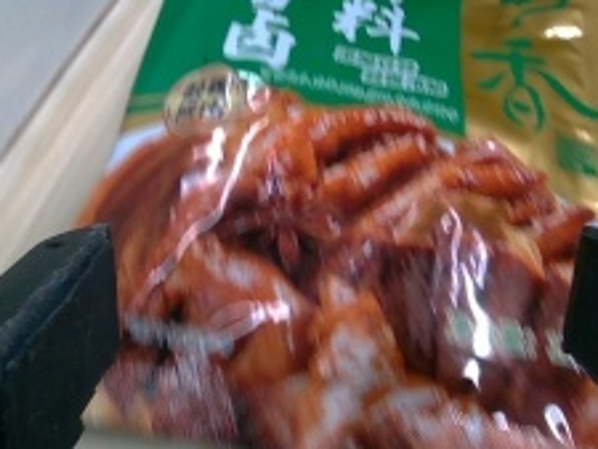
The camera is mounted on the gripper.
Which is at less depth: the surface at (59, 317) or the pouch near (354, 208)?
the surface at (59, 317)

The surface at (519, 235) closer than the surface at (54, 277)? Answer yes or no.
no

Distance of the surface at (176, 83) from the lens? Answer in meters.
approx. 0.17 metres

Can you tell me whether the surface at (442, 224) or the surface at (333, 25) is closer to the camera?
the surface at (442, 224)

